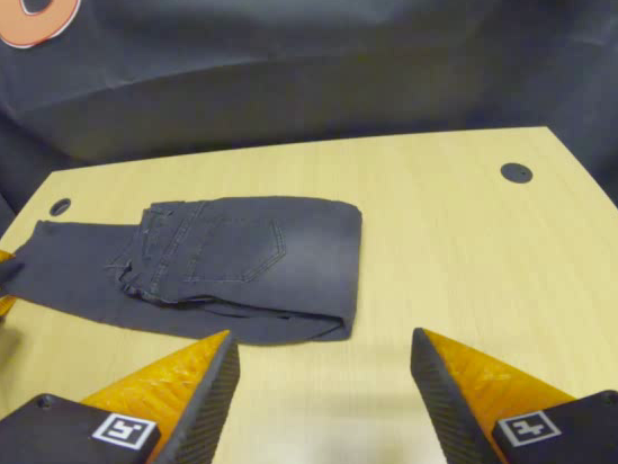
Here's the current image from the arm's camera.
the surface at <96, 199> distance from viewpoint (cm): 62
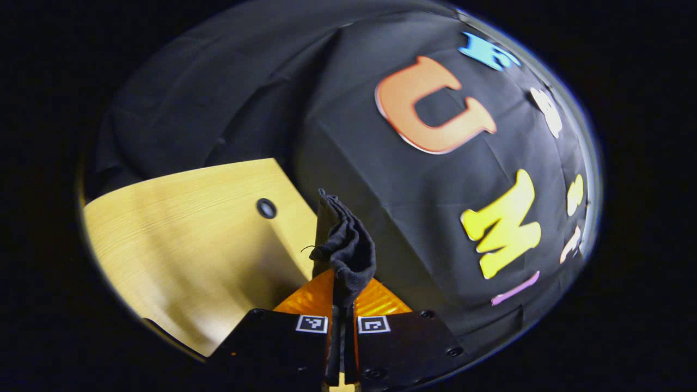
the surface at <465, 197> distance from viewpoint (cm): 39
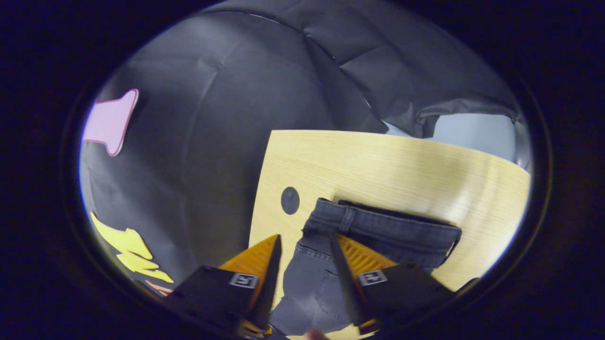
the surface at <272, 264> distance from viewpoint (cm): 9
